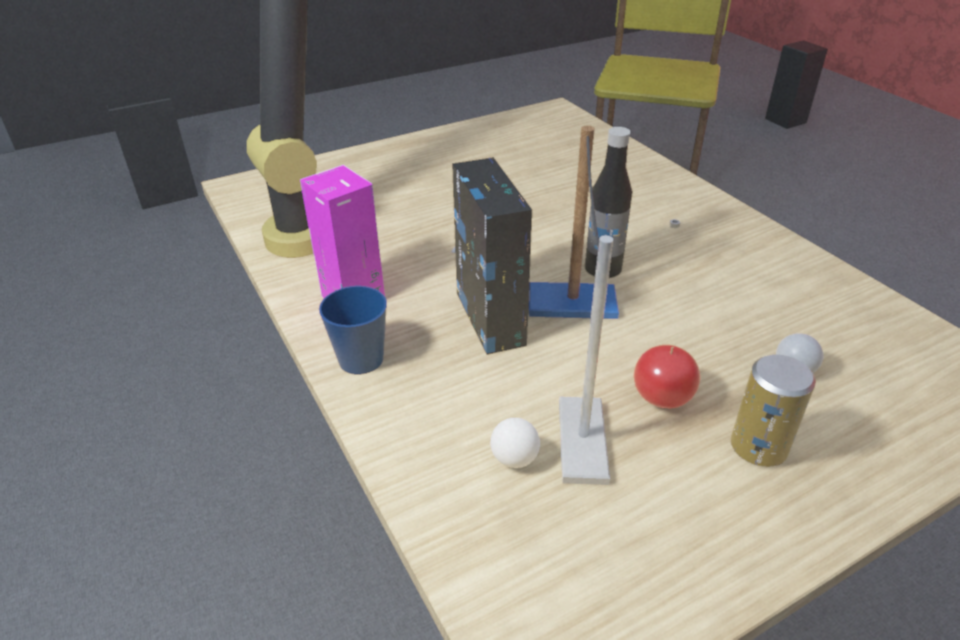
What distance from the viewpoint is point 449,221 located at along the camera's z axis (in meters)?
1.27

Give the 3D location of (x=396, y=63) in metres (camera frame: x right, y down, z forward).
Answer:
(-0.464, -1.425, 4.006)

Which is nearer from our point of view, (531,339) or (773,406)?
(773,406)

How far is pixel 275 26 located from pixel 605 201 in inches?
20.56

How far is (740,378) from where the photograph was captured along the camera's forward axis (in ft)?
3.12

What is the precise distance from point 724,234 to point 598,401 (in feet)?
1.62

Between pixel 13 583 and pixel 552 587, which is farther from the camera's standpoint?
pixel 13 583

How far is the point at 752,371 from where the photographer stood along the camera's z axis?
0.79 metres

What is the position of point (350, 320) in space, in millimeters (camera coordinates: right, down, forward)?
(-176, 1, 982)

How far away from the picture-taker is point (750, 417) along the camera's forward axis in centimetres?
80.2

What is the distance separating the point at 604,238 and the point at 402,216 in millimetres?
659

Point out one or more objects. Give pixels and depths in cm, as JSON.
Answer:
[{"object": "cup", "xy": [360, 339], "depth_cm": 91.4}, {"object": "can", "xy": [772, 410], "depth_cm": 77.6}]

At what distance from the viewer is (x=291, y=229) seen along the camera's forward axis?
3.848 ft

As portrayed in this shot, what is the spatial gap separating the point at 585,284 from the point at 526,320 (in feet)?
0.54

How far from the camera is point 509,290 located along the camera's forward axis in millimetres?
933

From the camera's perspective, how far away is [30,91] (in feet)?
10.68

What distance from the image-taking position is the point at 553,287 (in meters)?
1.09

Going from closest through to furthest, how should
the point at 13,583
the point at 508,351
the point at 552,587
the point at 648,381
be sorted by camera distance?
the point at 552,587, the point at 648,381, the point at 508,351, the point at 13,583
